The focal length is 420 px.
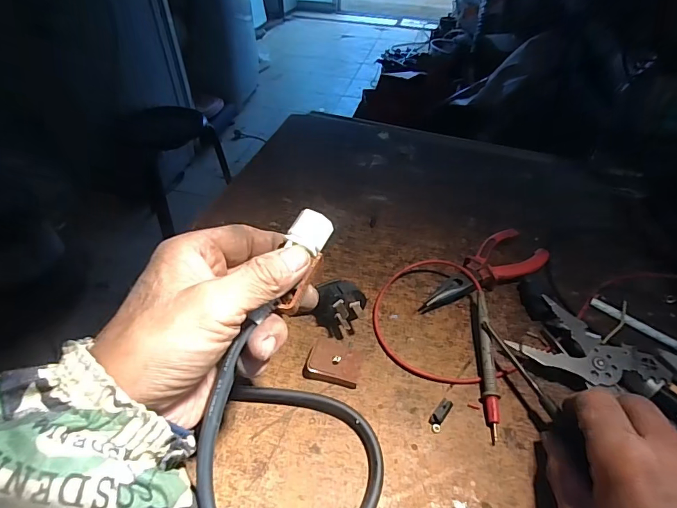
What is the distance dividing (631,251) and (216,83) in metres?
2.131

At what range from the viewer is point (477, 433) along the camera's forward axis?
0.294 metres

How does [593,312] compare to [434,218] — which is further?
[434,218]

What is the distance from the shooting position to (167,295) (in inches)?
7.76

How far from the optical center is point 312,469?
27.2 centimetres

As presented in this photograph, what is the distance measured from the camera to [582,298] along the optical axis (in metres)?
0.382

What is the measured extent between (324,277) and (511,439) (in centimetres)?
19.8

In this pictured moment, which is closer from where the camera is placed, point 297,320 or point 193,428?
point 193,428

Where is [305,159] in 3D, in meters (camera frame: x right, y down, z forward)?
(-0.041, -0.118, 0.521)

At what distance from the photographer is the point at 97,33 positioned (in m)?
1.391

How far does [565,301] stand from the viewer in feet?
1.244

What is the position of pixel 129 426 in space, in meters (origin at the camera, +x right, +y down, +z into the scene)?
(-0.088, 0.072, 0.175)

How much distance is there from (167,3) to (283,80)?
1.134 meters

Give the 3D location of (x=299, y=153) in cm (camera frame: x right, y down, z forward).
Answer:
(-5.0, -12.8, 53.0)

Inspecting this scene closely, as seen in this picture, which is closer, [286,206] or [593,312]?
[593,312]

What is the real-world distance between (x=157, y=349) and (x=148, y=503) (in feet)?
0.199

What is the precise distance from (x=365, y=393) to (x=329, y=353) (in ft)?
0.131

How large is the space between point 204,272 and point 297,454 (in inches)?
5.65

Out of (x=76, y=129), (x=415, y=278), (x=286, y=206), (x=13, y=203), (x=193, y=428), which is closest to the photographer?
(x=193, y=428)

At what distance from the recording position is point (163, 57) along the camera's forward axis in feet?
5.571

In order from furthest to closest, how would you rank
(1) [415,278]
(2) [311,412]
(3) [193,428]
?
(1) [415,278] → (2) [311,412] → (3) [193,428]

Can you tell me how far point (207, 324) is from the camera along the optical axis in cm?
18.7

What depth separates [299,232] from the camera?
9.71 inches
